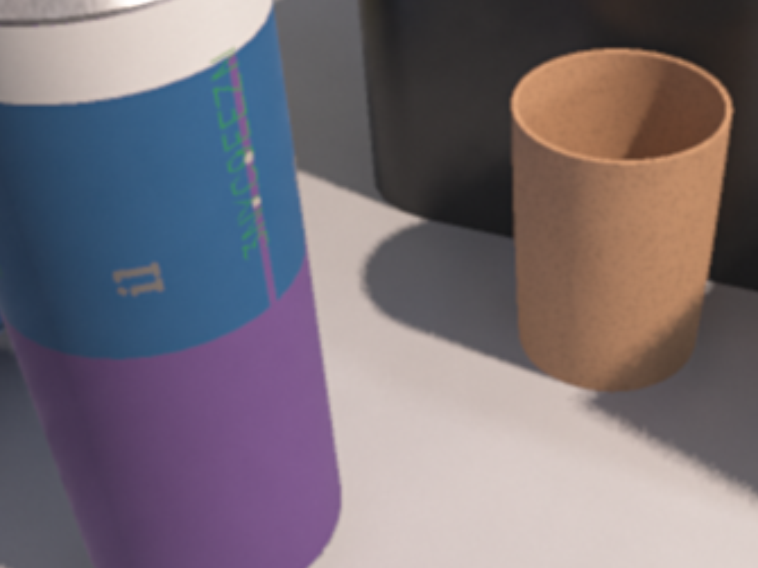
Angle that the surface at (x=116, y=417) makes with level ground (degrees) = 90 degrees
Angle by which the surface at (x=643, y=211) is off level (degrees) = 89 degrees
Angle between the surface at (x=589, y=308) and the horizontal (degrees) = 88 degrees
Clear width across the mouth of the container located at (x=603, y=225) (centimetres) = 4.5 cm
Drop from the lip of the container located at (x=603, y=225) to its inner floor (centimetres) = 5.6 cm
